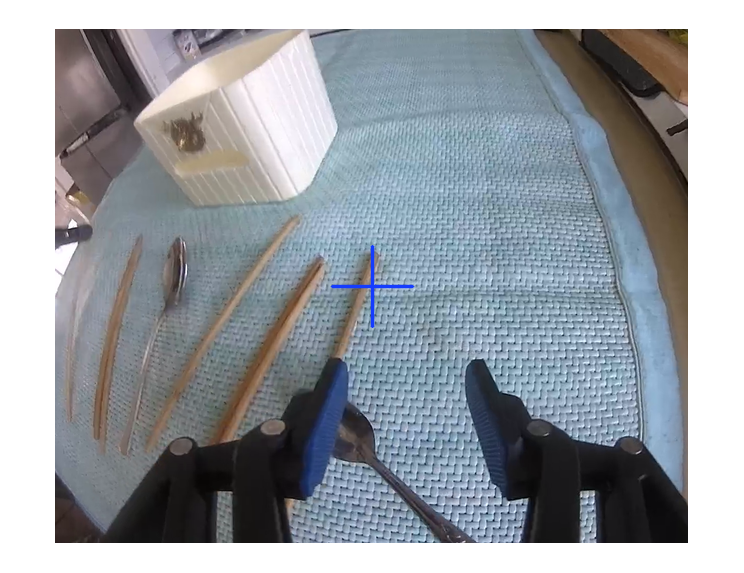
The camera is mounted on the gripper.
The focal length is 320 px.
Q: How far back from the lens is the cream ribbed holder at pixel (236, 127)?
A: 20.7 cm
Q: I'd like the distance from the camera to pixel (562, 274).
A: 19.1 cm
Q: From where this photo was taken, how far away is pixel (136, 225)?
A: 34.5 cm
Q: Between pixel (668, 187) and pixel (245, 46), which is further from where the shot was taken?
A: pixel (245, 46)
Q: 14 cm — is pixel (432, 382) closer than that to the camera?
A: no
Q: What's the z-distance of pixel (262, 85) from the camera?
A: 18.9 cm
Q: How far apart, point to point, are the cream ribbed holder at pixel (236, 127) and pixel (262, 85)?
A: 3.7 cm
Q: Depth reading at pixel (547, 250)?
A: 20.2 cm
